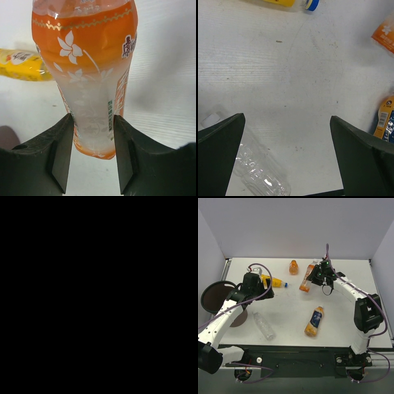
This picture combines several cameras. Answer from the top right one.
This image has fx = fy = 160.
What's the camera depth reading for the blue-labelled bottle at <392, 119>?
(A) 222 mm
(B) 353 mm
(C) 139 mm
B
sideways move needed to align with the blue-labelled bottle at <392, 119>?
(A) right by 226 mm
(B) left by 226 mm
A
